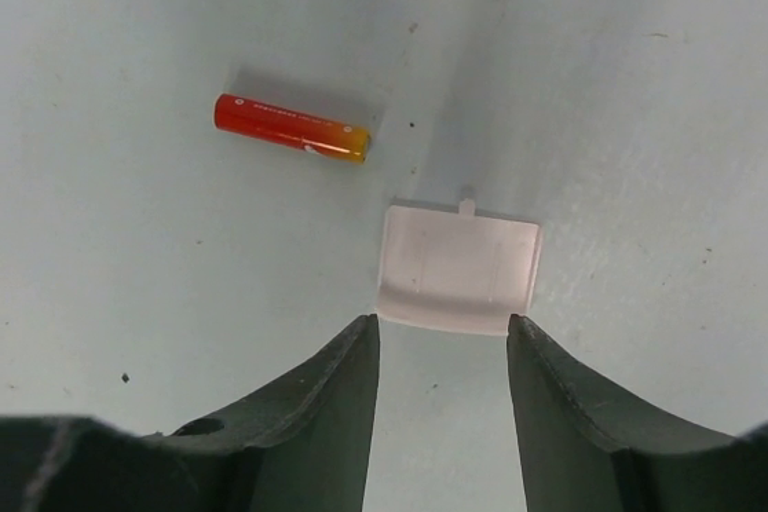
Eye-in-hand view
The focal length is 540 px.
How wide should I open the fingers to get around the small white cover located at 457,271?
4.9cm
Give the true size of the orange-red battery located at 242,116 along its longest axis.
4.3cm
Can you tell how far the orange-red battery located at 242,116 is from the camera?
15.0cm
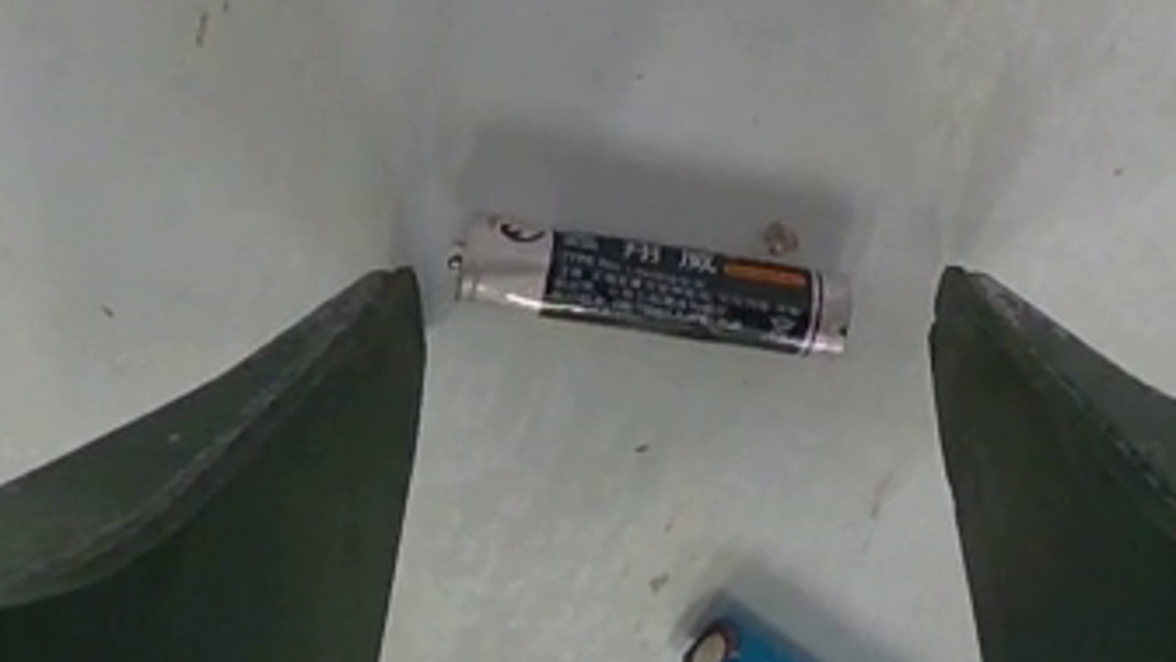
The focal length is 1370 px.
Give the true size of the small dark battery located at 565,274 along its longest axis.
4.3cm
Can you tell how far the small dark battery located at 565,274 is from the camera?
14.6cm
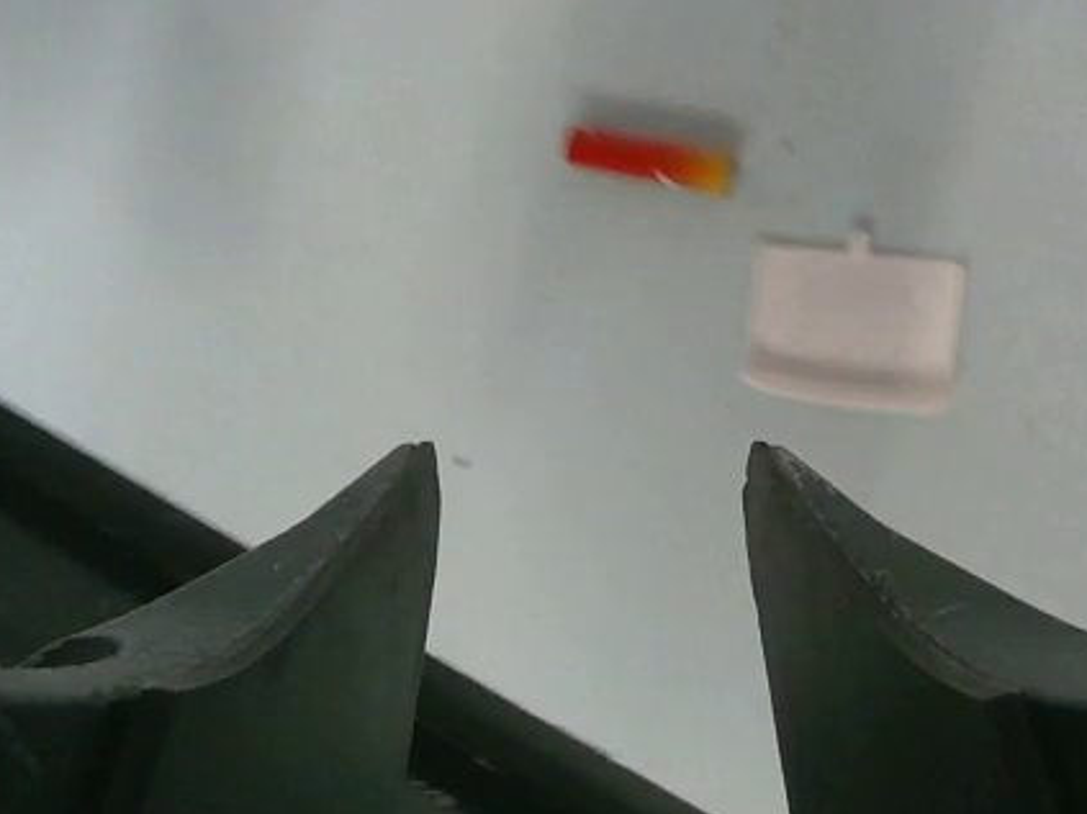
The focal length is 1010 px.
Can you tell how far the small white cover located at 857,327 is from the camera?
24.0cm
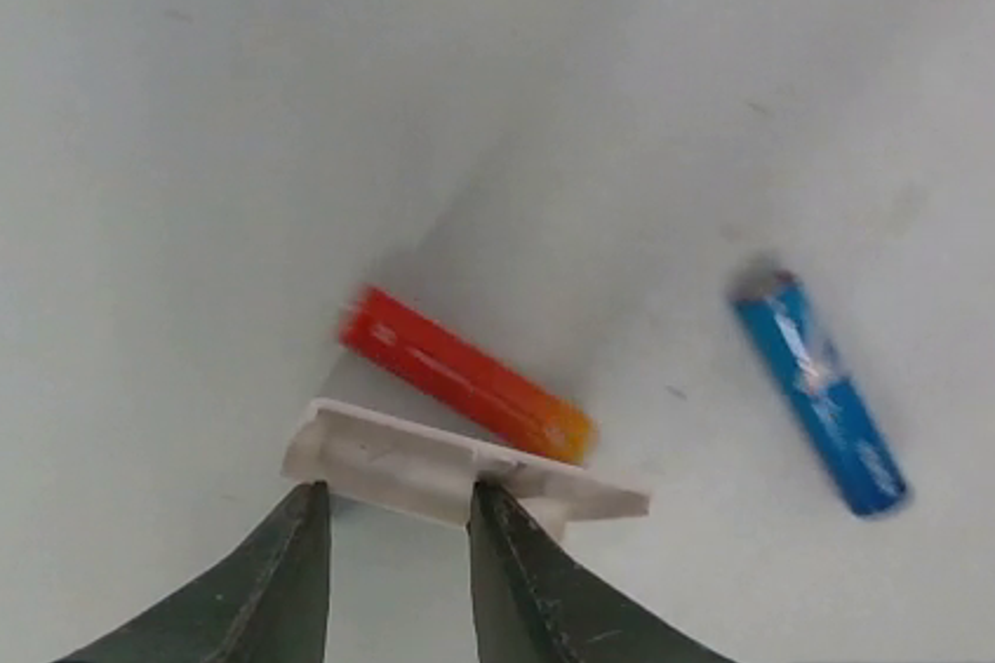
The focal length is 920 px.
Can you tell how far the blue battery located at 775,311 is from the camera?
14.1cm
